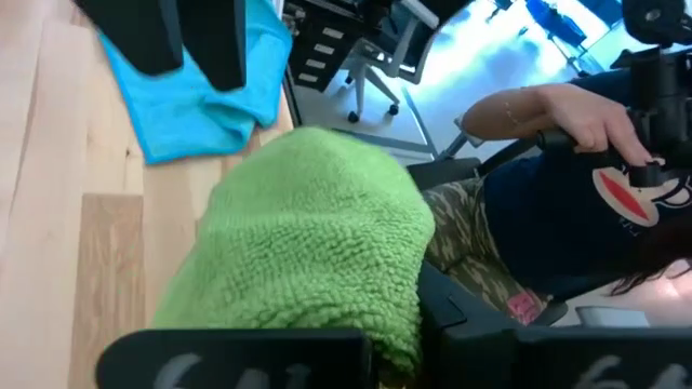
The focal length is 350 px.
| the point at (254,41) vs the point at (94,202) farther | point at (254,41) |
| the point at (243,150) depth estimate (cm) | 42.4 |
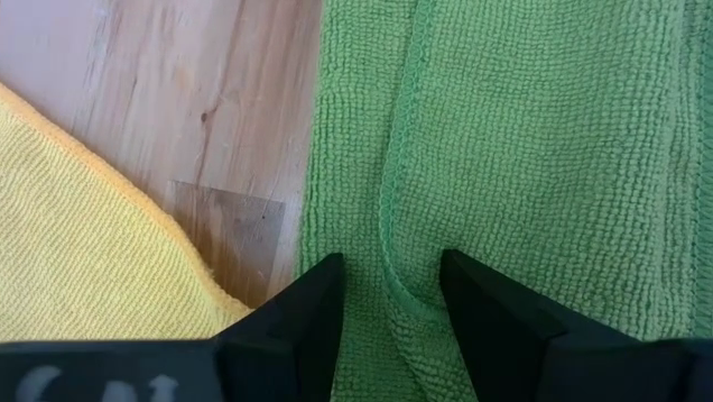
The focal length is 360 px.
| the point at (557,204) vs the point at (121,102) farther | point at (121,102) |
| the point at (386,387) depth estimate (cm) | 10.2 |
